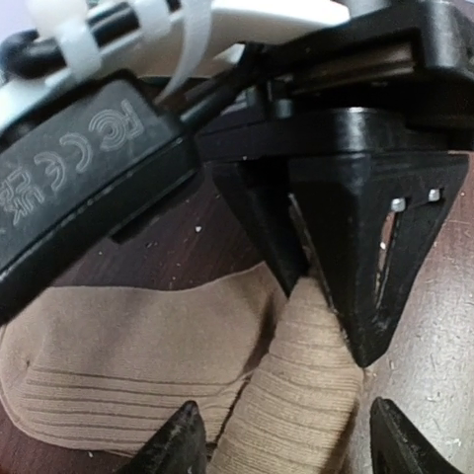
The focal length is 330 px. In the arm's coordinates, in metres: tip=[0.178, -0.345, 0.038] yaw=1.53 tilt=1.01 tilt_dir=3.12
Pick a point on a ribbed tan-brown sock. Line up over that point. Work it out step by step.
Ribbed tan-brown sock: pixel (288, 425)
Going straight down, the gripper lands at: (286, 416)
Gap right in the image ≈ 0.001 m
Gap up in the image ≈ -0.003 m
Image right, in the arm's axes = (cos(yaw), sin(yaw)) = (cos(1.53), sin(1.53)) = (0.041, 0.999)
Image up, in the arm's axes = (-sin(yaw), cos(yaw)) = (-0.999, 0.041)
Move = gap right * image right + gap up * image up = 0.001 * (0.041, 0.999) + (-0.003) * (-0.999, 0.041) = (0.003, 0.001) m
Target = tip + move = (0.178, -0.345) + (0.003, 0.001) = (0.181, -0.344) m
Length of the move = sqrt(0.003^2 + 0.001^2) = 0.003 m
Lined up before the move (within 0.02 m)? 0.003 < 0.02, so yes
